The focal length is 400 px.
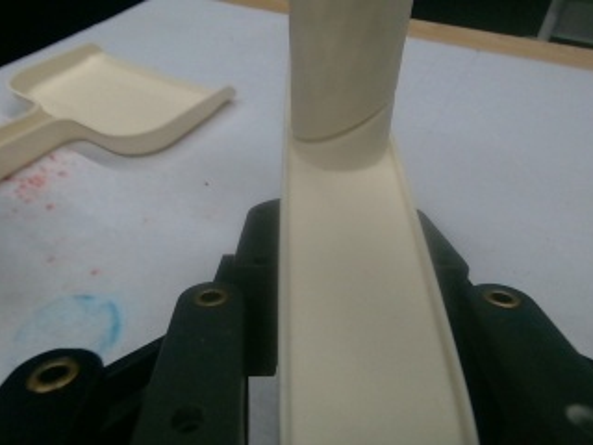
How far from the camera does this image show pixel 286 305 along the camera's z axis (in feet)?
0.246

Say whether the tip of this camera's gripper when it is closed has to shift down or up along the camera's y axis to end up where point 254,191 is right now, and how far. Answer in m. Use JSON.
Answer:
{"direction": "up", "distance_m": 0.026}

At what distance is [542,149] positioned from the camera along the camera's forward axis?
0.273 m

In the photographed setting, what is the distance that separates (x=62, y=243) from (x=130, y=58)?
238 millimetres

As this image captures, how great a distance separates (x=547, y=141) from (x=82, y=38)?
0.454 m

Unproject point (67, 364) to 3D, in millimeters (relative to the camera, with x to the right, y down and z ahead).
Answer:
(-35, 22, 62)

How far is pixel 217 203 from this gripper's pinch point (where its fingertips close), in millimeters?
148

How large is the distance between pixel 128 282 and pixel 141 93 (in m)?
0.198

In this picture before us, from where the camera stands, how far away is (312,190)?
9.4cm

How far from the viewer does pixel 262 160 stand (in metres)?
0.274

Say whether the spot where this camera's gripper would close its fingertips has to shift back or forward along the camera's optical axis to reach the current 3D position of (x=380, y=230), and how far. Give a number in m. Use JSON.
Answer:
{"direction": "back", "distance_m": 0.027}

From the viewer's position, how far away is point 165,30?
435 millimetres

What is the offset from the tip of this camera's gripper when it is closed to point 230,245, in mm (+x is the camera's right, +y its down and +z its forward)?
(-46, 6, 111)

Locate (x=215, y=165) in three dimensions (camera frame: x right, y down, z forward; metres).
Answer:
(-0.054, -0.038, 0.272)

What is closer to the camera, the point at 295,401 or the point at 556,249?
the point at 295,401

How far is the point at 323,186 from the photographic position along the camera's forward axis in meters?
0.094

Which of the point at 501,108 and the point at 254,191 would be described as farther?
the point at 501,108

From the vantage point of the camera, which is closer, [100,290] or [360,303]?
[360,303]

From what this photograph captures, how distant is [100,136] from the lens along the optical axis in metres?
0.275

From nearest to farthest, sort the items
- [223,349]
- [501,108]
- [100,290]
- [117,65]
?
[223,349]
[100,290]
[501,108]
[117,65]

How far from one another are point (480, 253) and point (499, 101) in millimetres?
165

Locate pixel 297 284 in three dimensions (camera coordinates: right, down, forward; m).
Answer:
(0.000, 0.012, 0.078)

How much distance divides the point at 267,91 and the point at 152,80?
0.344ft

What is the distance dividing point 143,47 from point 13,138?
18.0 cm

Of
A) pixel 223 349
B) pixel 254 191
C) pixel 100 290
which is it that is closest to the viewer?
pixel 223 349

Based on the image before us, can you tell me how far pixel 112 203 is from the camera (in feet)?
0.822

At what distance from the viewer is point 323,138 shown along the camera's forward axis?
9.6 cm
